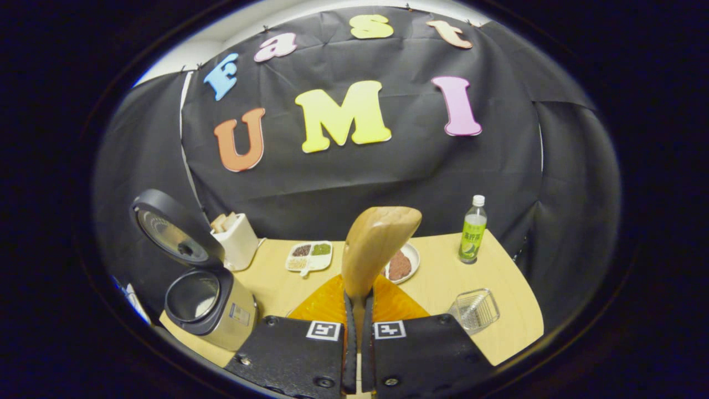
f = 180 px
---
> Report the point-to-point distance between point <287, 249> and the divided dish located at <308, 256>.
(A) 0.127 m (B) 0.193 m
(A)
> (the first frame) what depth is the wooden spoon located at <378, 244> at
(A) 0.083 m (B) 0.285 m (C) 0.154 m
(A)
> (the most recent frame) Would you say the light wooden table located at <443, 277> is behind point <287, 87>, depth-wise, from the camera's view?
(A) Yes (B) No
(B)
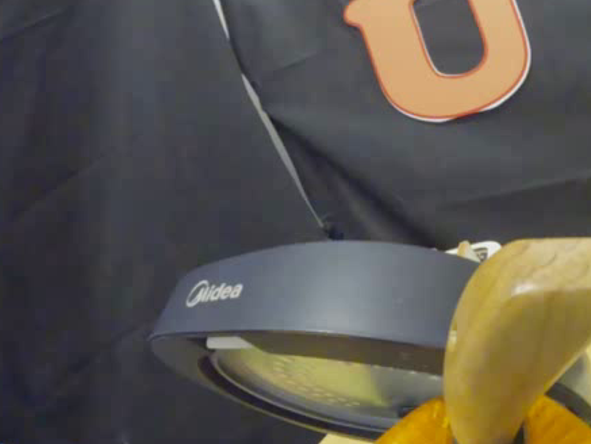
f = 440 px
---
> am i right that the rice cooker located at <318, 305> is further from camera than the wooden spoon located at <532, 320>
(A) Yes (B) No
(A)
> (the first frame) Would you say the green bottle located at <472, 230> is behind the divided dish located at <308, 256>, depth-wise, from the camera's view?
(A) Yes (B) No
(B)
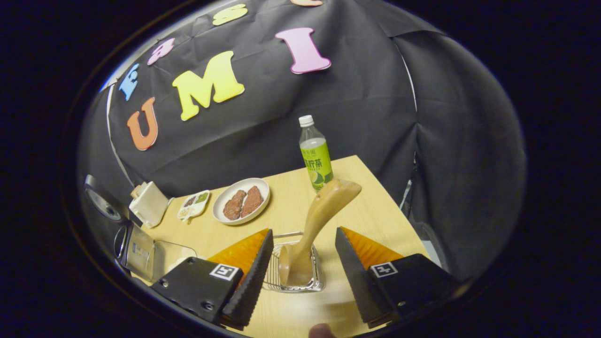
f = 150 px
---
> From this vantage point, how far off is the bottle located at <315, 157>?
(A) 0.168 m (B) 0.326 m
(B)
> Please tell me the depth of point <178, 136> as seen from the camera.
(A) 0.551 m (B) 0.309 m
(A)
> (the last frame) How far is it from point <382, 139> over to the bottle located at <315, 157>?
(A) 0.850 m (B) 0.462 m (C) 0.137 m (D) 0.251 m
(B)
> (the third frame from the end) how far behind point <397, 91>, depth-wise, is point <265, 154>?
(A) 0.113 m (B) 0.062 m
(A)
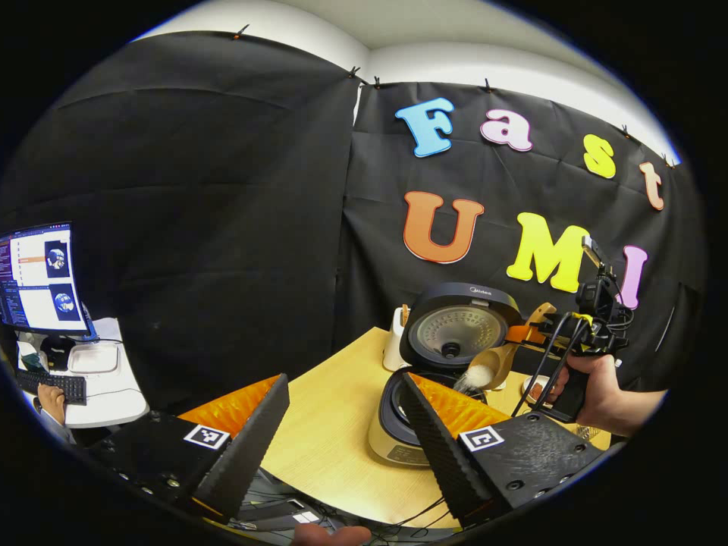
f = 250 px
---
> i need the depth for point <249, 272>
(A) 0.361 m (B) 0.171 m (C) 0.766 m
(C)
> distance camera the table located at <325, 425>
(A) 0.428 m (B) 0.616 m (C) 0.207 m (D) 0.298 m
(A)
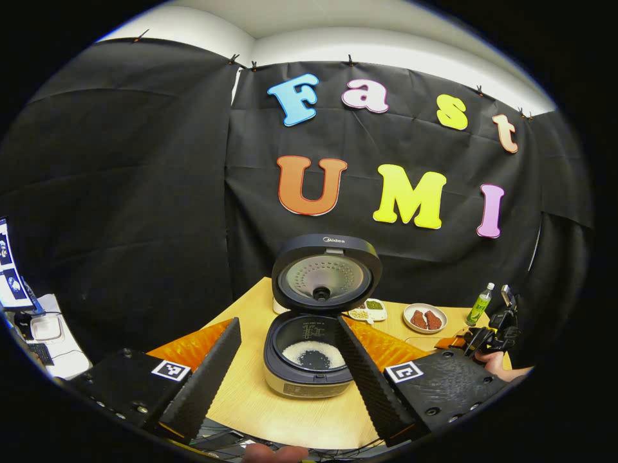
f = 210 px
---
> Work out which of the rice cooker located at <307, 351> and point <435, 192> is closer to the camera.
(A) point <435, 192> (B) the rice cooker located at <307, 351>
(B)
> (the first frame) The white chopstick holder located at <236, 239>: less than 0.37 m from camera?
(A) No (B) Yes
(A)
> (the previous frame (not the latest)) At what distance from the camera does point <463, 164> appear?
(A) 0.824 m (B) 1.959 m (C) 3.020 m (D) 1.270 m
(A)
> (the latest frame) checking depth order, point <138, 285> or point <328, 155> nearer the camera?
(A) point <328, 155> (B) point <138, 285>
(B)
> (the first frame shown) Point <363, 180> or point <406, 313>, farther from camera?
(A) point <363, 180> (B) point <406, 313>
(A)
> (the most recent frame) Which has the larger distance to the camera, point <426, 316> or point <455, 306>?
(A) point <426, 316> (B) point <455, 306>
(B)
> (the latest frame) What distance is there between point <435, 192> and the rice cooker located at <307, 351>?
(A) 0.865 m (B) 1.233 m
(A)
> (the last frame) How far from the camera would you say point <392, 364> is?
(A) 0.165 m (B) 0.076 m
(B)
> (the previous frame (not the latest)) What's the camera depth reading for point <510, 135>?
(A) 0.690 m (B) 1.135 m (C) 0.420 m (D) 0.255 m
(A)
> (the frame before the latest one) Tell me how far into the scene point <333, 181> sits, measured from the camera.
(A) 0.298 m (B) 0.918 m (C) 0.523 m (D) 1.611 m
(B)
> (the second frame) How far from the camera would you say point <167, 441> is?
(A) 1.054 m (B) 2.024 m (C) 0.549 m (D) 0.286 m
(A)
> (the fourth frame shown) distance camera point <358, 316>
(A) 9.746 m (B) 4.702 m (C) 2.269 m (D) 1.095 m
(D)
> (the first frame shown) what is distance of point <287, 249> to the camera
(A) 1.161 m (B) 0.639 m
(B)
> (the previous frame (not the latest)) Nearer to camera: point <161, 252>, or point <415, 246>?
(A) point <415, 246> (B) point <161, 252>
(B)
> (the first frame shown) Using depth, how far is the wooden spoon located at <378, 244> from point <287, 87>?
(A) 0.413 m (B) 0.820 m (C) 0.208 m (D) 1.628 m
(B)
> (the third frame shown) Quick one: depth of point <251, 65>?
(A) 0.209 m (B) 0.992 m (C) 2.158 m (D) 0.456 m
(D)
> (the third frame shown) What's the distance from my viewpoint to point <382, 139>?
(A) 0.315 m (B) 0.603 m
(B)
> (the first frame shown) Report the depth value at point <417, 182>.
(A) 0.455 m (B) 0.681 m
(B)
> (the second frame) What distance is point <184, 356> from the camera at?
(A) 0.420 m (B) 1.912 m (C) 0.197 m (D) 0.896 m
(C)
